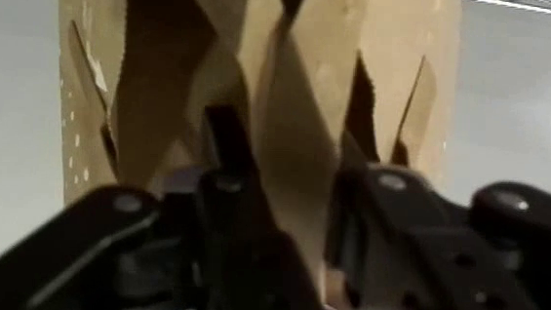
What depth would a depth sensor at the camera report for the surface at 166,281, in metres?
Answer: 0.123
Distance, the surface at 306,18 to the surface at 329,58, in metres?
Answer: 0.010
Which is closest to the camera between the surface at 269,120 and the surface at 520,78?
Answer: surface at 269,120
Say the depth of the surface at 296,134. Answer in metres.
Answer: 0.151
Which is closer: the surface at 306,18, the surface at 376,258?
Answer: surface at 376,258
Checking: how far is the surface at 376,258 from the surface at 269,120, in metres?
Answer: 0.042
What's the 3D distance the surface at 166,281 to the surface at 296,134, in metres?
Answer: 0.045
What's the range from the camera to the surface at 329,58, in metres?
Answer: 0.151
